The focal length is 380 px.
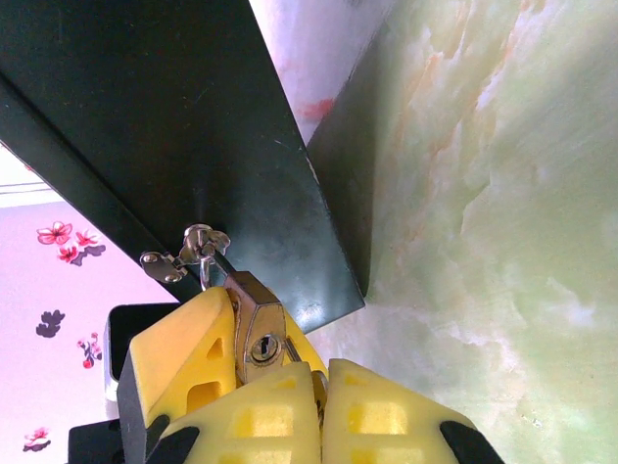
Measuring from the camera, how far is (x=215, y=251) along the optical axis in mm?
156

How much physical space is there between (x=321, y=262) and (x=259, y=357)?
0.308 ft

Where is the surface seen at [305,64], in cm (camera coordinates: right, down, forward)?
(-0.3, -13.5, 30.7)

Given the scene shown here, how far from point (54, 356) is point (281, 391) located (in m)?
0.85

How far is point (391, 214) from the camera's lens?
0.21m

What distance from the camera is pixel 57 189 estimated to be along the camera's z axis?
0.403ft

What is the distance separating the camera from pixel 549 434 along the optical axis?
5.12 inches

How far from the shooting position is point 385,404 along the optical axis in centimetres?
7.1

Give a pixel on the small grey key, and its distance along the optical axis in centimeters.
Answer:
(295, 351), 11.9 centimeters

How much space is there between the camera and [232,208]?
153 mm

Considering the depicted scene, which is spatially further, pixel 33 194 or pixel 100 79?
pixel 33 194

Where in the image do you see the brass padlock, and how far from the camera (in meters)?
[259,330], 0.105 meters

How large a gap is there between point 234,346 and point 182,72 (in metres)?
0.08

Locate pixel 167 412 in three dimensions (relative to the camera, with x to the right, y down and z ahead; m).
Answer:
(-0.037, 0.048, 0.100)

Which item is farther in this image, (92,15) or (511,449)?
(511,449)

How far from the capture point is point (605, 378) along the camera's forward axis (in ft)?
0.36

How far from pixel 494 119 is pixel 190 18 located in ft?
0.34

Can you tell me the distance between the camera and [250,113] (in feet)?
0.41

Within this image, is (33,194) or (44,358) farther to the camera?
(33,194)
